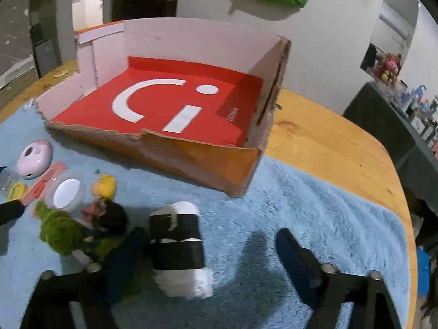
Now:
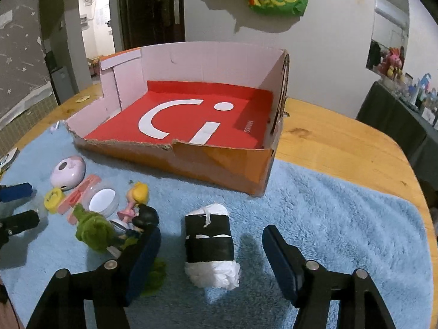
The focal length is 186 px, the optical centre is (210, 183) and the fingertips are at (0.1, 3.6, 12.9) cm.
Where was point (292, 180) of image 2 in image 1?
[277, 180]
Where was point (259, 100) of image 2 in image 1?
[247, 86]
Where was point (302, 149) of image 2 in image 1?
[289, 144]
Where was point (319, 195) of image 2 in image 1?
[305, 200]
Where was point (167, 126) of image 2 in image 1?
[144, 108]
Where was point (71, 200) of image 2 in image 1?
[35, 191]
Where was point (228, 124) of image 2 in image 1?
[211, 109]
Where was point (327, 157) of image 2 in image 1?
[315, 156]
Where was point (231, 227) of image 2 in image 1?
[204, 232]
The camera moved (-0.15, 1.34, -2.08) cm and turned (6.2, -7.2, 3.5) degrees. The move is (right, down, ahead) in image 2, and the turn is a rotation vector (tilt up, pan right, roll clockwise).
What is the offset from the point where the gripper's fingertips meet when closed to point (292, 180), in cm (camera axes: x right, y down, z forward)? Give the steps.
Match in image 1: (277, 180)
Lens distortion: small
Corrected for the turn = (277, 180) rotated by (-6.2, 7.2, -3.5) degrees = (305, 196)
Parallax in y = 196 − 180 = 16 px
Pixels from centre = 196 − 183 = 13 px
Depth = (focal length × move down − pixels from centre × move ahead) ÷ parallax = (186 × 1.34 − 13 × (-2.08)) ÷ 16 = (249.24 − (-27.04)) ÷ 16 = 276.28 ÷ 16 = 17.3 cm
Right of the camera ≈ 8.2 cm
Down from the camera ≈ -0.3 cm
Offset = (right, down, depth) − fingertips = (8.2, -0.3, 17.3) − (0.1, 3.6, 12.9) = (8.1, -3.9, 4.4) cm
Is that point where the fingertips would close? no
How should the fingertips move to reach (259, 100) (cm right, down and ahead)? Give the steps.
Match in image 1: (247, 86)
Lens distortion: too large to triangulate
Depth by eye ≈ 29.3 cm
Right of the camera ≈ 8.6 cm
Down from the camera ≈ -14.5 cm
Offset = (right, down, depth) − fingertips = (8.6, -14.5, 29.3) − (0.1, 3.6, 12.9) = (8.5, -18.1, 16.4) cm
Is that point where the fingertips would close? no
